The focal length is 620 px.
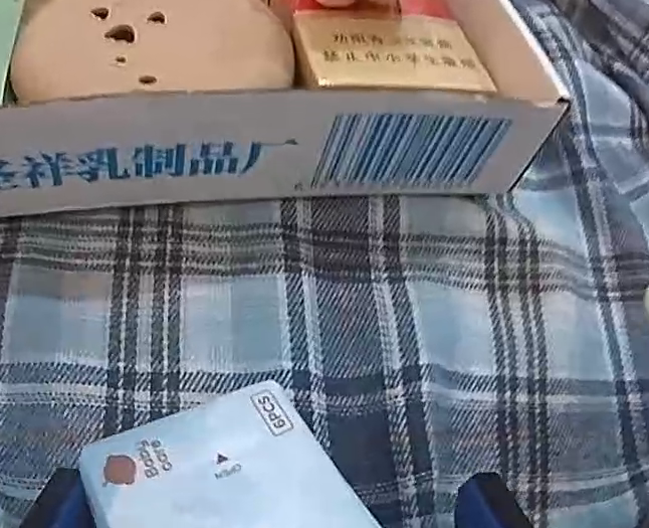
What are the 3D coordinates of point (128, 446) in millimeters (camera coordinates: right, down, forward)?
(-35, 32, 104)

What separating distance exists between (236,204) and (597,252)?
11.7 centimetres

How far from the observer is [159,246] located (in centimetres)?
15.4

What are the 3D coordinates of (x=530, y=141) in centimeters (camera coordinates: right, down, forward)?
(5.7, -3.4, 16.1)

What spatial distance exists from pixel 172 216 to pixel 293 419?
7.1cm

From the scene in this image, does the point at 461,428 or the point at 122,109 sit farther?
the point at 461,428

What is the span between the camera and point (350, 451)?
0.14 meters

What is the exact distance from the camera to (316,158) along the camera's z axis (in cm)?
14.9

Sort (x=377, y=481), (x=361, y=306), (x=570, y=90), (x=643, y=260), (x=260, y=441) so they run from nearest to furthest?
(x=260, y=441), (x=377, y=481), (x=361, y=306), (x=643, y=260), (x=570, y=90)

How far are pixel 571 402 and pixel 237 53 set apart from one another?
0.13 metres

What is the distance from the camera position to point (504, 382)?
15.6 cm

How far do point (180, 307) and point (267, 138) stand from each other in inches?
1.78

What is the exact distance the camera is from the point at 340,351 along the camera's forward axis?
149 millimetres

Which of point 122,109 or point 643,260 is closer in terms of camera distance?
point 122,109

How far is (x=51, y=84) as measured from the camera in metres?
0.15

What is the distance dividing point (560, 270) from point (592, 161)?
4.8 cm

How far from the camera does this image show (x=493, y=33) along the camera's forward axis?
0.581 feet

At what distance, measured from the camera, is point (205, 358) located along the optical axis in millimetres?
140

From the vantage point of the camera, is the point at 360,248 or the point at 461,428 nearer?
the point at 461,428

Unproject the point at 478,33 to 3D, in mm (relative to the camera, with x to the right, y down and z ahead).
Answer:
(50, -74, 184)

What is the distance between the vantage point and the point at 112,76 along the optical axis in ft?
0.49

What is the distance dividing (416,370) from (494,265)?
44mm

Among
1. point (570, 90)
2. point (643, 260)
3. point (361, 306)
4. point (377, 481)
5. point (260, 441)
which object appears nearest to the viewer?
point (260, 441)
